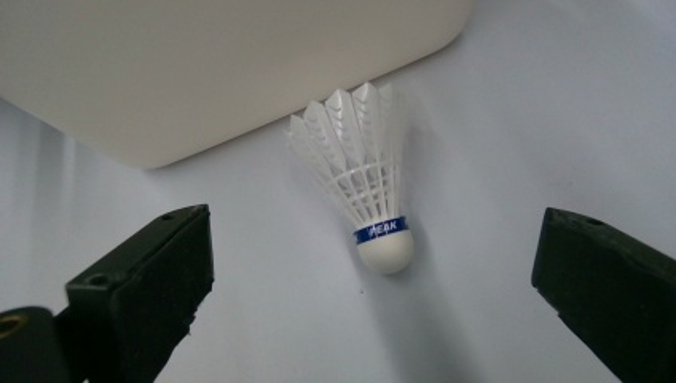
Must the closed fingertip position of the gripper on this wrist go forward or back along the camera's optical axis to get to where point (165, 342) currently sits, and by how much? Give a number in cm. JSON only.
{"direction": "back", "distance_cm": 4.3}

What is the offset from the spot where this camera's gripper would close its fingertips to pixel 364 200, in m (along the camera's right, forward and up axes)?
(0.004, 0.058, 0.002)

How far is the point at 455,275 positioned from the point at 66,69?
0.193 m

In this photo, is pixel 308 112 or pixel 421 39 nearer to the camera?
pixel 308 112

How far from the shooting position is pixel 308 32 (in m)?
0.164

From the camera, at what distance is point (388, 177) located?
0.551 ft

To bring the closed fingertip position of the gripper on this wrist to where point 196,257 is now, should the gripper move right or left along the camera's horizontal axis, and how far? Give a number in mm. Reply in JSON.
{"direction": "left", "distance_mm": 42}

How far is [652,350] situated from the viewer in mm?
62

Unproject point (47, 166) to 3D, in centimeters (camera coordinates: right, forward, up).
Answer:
(-20.7, 24.5, 1.7)

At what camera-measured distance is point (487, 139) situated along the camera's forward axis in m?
0.191

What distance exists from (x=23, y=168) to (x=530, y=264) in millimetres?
333

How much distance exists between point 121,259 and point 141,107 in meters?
0.134

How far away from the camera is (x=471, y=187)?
7.15 inches

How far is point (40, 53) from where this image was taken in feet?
0.442

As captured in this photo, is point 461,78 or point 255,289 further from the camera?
point 461,78

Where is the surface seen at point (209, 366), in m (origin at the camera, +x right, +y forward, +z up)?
(-0.062, 0.167, -0.085)

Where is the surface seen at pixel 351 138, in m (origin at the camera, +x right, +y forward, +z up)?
(0.007, 0.160, 0.025)

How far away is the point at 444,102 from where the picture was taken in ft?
0.676

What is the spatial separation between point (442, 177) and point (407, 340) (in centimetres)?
8.4

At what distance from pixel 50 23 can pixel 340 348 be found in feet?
0.572

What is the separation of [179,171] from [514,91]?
21.0 centimetres

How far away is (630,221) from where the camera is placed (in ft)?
0.527

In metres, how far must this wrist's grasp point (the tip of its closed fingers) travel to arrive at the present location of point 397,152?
0.069

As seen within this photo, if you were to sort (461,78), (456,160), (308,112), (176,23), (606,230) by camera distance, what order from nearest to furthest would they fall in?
(606,230)
(176,23)
(308,112)
(456,160)
(461,78)

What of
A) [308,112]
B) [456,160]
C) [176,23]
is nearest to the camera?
[176,23]

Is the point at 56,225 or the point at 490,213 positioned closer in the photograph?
the point at 490,213

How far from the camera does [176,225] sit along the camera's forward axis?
3.08 inches
